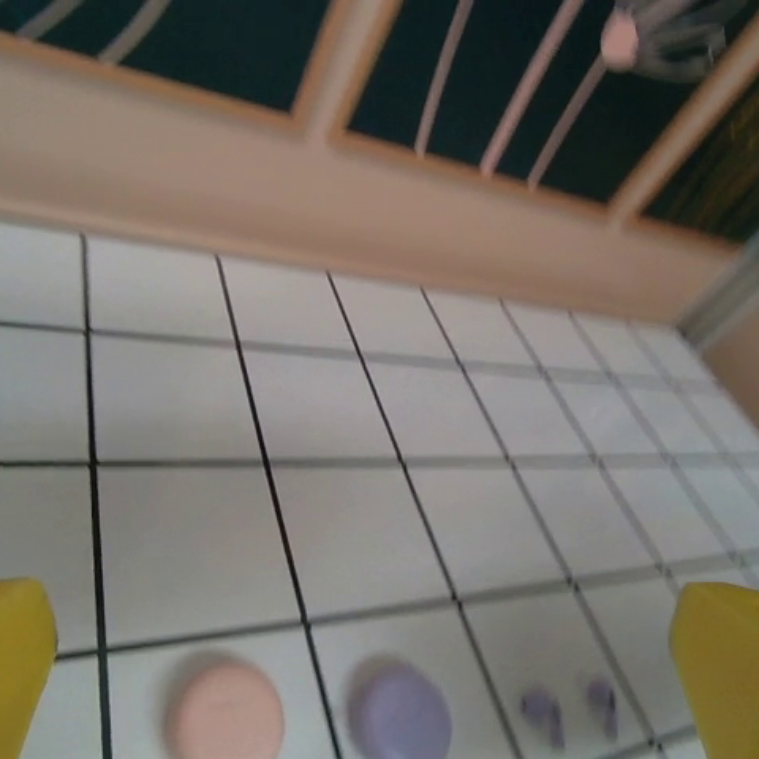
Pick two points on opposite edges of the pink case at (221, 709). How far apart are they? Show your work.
Physical size ≈ 4.7 cm
Edges: (173, 709), (282, 709)
Apparent size = 282 − 173 = 109 px
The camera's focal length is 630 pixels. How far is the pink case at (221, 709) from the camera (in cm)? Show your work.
Depth = focal length × physical size ÷ apparent size = 630 × 4.7 ÷ 109 = 27.2 cm
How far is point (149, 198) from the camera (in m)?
0.481
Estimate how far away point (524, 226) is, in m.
0.619
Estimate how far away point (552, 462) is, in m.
0.503
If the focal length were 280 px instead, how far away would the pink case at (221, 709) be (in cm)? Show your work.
Depth = focal length × physical size ÷ apparent size = 280 × 4.7 ÷ 109 = 12.1 cm
